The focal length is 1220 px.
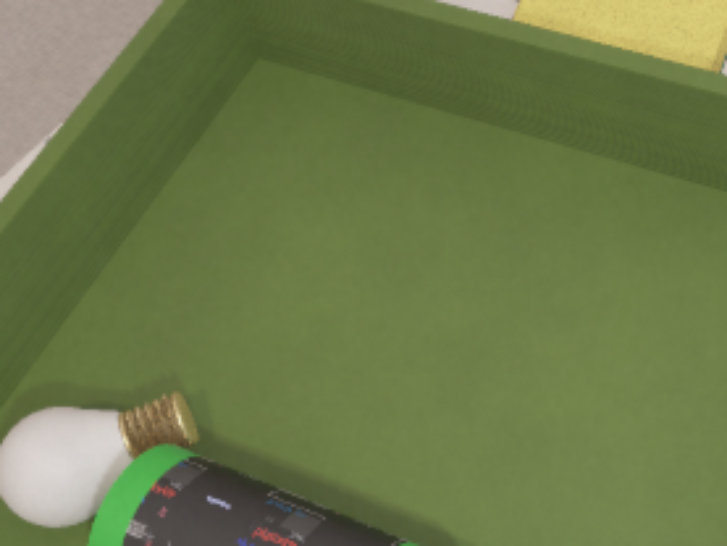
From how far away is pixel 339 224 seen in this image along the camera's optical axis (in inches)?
24.77

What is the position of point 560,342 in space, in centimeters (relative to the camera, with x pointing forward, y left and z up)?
(56.2, -9.1, -3.2)

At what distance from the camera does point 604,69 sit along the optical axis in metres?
0.557

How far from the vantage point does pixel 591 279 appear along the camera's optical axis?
576 mm

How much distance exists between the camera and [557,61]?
57.1 cm

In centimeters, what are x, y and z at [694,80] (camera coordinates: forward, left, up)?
(53.7, -14.9, 8.7)

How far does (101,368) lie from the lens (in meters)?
0.614

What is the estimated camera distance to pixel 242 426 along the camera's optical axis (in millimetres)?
577

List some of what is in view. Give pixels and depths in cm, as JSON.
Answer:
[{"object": "bulb", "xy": [82, 455], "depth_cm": 53.7}]

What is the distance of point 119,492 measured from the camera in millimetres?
500

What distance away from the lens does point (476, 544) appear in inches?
20.41
